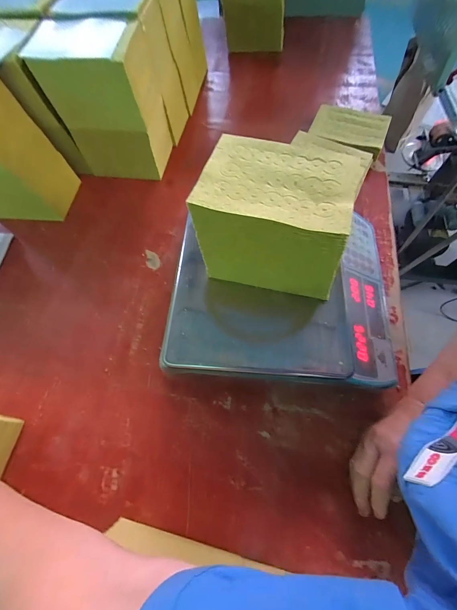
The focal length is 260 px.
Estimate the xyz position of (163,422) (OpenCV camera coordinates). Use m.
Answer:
(-0.095, 0.173, 0.389)

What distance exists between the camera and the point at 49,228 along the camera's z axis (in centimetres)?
54.9

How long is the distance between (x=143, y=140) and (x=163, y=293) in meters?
0.30

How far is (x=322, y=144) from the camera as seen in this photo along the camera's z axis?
55.6 cm

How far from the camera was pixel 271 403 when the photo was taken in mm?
393

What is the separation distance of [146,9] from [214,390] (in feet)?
2.08

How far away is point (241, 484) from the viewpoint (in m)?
0.35

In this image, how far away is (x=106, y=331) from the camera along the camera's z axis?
44.7 cm

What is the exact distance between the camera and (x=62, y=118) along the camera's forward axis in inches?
19.05

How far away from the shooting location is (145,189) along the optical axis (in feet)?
1.93

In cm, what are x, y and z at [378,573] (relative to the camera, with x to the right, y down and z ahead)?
(17.6, 31.6, 31.2)

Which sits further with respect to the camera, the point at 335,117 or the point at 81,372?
the point at 335,117

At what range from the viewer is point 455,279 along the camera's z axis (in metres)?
1.15

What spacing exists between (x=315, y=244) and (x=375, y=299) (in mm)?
201

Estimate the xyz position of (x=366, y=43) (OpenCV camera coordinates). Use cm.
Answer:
(42.7, -80.7, 81.5)

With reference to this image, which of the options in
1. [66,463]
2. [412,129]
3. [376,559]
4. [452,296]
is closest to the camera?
[376,559]

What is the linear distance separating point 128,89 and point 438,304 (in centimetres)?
161.2

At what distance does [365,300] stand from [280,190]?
21.6 cm

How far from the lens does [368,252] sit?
438mm

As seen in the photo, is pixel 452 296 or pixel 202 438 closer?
pixel 202 438

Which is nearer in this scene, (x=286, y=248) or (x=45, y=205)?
(x=286, y=248)

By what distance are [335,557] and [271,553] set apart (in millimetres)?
78

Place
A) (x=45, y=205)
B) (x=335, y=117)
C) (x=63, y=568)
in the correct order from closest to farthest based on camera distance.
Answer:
1. (x=63, y=568)
2. (x=45, y=205)
3. (x=335, y=117)
